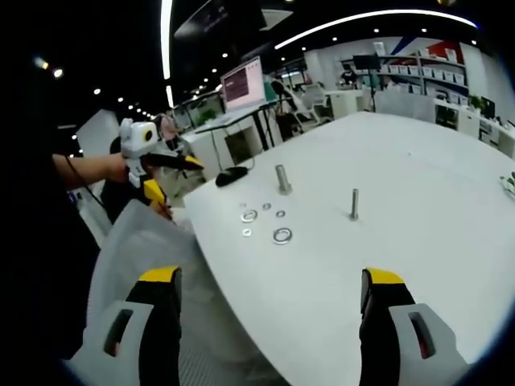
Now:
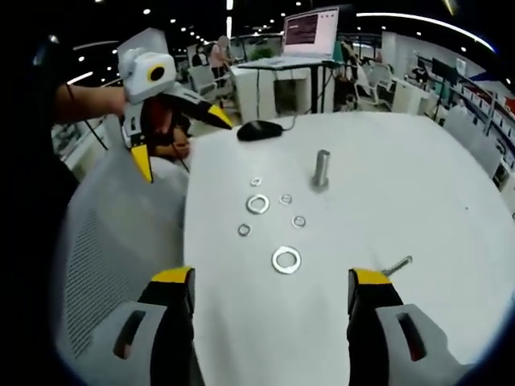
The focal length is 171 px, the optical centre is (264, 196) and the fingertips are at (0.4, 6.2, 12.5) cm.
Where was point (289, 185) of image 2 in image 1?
[265, 198]
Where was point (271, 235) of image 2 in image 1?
[264, 228]
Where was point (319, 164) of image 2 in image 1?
[280, 175]
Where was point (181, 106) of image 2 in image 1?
[165, 162]
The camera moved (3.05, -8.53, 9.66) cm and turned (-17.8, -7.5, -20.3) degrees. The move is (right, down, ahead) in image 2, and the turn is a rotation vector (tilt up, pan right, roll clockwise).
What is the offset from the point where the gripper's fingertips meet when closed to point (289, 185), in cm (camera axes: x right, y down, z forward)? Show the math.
In image 1: (265, 198)
Lens distortion: small
Corrected for the turn = (265, 198) rotated by (17.8, 7.5, 20.3) degrees = (297, 149)
Shift in y = 149 - 185 = -36 px
Pixels from centre = 149 - 196 = -47 px
Depth = (focal length * move down - pixels from centre * move ahead) / shift = (171 * (-8.53) - (-47) * 9.66) / (-36) = (-1458.63 - (-454.02)) / (-36) = -1004.61 / (-36) = 27.9 cm
Right of the camera = (x - centre x) * depth / focal length = (289 - 264) * 27.9 / 171 = 4.1 cm
Down from the camera = (y - centre y) * depth / focal length = (185 - 196) * 27.9 / 171 = -1.8 cm
From the fingertips = (right, down, depth) - fingertips = (4.1, -1.8, 27.9) - (0.4, 6.2, 12.5) = (3.7, -8.0, 15.4) cm
Between the fingers? no
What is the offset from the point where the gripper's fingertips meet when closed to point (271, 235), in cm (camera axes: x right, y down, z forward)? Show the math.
In image 1: (264, 228)
Lens distortion: small
Corrected for the turn = (264, 228) rotated by (17.8, 7.5, 20.3) degrees = (284, 177)
Shift in y = 177 - 235 = -58 px
Pixels from centre = 177 - 196 = -19 px
Depth = (focal length * move down - pixels from centre * move ahead) / shift = (171 * (-8.53) - (-19) * 9.66) / (-58) = (-1458.63 - (-183.54)) / (-58) = -1275.09 / (-58) = 22.0 cm
Right of the camera = (x - centre x) * depth / focal length = (271 - 264) * 22.0 / 171 = 0.9 cm
Down from the camera = (y - centre y) * depth / focal length = (235 - 196) * 22.0 / 171 = 5.0 cm
From the fingertips = (right, down, depth) - fingertips = (0.9, 5.0, 22.0) - (0.4, 6.2, 12.5) = (0.5, -1.2, 9.5) cm
Between the fingers? no
